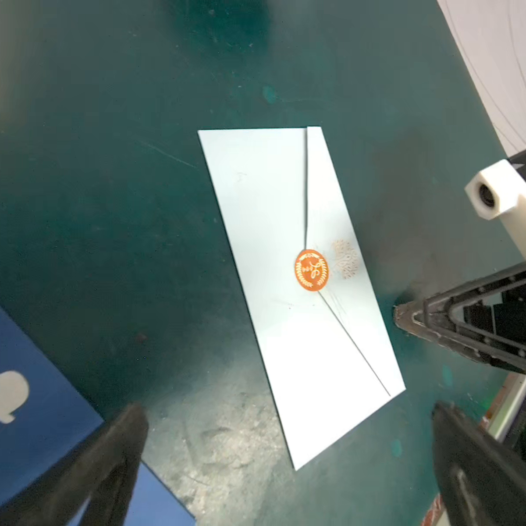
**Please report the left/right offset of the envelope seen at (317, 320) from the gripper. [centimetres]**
Close to 1.9 cm to the right.

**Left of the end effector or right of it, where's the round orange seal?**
I'd say right.

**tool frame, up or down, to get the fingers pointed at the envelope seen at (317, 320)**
Go down.

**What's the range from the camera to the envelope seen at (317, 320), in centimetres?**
Maybe 21.5 cm.

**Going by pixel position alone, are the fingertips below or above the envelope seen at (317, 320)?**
The fingertips appear below the envelope seen at (317, 320) in the photo.

